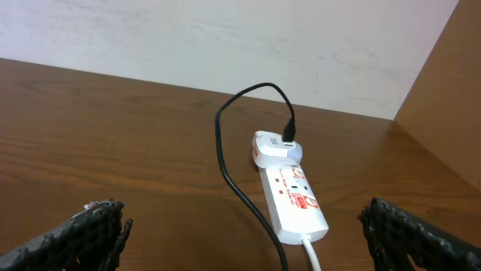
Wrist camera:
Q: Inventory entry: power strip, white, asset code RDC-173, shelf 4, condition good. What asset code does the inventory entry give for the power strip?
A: The asset code is RDC-173.
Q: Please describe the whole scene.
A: A white power strip with red markings lies on a brown wooden surface, with a white adapter at its far end and a black cable plugged in there. A white cord comes out of the near end, and a plain pale wall is behind. Dark gripper fingers show at the lower left and lower right.
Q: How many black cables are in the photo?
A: There is one black cable.
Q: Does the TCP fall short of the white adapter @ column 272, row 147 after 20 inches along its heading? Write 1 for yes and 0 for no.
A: 0
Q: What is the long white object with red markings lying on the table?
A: It looks like a white power strip.
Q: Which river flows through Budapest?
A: The Danube
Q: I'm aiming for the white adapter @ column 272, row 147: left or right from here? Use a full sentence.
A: In this image, the white adapter @ column 272, row 147 sits on the gripper's right.
